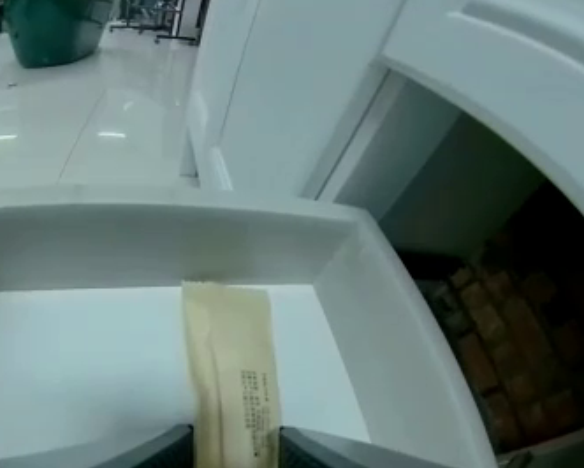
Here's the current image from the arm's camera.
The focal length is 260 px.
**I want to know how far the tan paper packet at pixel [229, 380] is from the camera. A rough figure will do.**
Depth: 11 cm.

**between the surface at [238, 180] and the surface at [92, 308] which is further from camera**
The surface at [238, 180], by depth.

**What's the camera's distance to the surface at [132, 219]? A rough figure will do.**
Estimated at 9 cm.

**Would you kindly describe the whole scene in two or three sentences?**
A tan packet with dark printed characters lies between two dark gripper fingers, above a white, flat-bottomed tray or basin. To the right are white panels and a curved white edge, with a dark recess showing a brick-like pattern. In the background, a green container stands on a glossy pale floor near some dark metal legs.

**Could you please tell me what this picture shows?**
A gripper at the bottom edge is at one end of a long tan packet with printed text, over a white tray or basin in a room with a shiny pale floor.

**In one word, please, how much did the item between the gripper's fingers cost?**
Unknown

